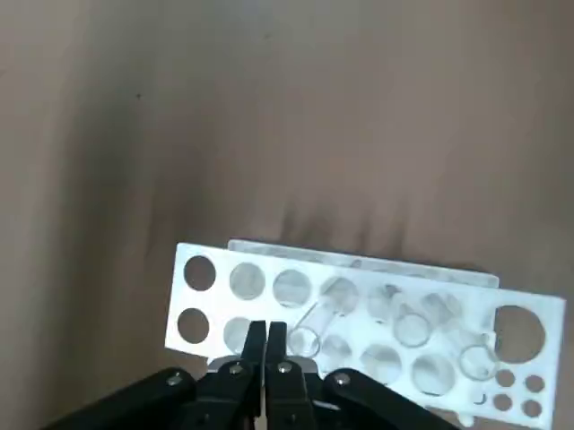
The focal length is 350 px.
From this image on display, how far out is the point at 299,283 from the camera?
0.694 feet

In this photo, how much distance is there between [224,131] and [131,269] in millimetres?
163

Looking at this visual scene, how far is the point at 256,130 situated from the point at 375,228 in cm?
13.8

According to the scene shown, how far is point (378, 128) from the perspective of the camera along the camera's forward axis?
294 mm

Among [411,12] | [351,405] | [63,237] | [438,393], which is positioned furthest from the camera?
[63,237]

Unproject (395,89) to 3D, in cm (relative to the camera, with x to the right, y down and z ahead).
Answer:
(9.0, -10.8, 29.2)

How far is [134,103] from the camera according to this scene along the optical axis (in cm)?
34.7

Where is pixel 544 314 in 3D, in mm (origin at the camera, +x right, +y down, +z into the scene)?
(135, 52, 181)

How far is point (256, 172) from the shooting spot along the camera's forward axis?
0.32 metres

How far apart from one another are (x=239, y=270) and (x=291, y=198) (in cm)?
10.4

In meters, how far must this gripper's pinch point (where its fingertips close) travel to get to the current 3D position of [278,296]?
0.06

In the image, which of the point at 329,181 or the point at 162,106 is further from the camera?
the point at 162,106

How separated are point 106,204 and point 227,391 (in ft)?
1.01

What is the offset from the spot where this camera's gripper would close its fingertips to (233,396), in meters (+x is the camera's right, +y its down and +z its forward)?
(-0.006, -0.005, -0.061)

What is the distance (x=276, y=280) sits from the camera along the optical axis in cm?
21.6

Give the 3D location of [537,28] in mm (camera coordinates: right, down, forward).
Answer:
(195, -148, 270)

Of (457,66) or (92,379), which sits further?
(92,379)

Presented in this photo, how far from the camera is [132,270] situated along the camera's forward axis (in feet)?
1.11

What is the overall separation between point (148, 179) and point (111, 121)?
0.08 meters

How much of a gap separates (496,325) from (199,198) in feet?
0.89

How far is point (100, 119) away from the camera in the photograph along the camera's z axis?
355 millimetres

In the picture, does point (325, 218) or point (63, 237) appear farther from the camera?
point (63, 237)

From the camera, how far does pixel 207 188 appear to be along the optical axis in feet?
1.07

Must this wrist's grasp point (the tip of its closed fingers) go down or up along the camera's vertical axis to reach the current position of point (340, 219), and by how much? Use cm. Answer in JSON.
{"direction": "up", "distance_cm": 5.2}

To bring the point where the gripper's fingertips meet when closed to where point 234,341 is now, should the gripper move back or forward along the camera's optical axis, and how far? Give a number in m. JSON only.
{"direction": "forward", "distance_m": 0.065}

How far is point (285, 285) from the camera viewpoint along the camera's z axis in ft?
0.70

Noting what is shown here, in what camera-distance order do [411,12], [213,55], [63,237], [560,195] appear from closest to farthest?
[560,195] → [411,12] → [213,55] → [63,237]
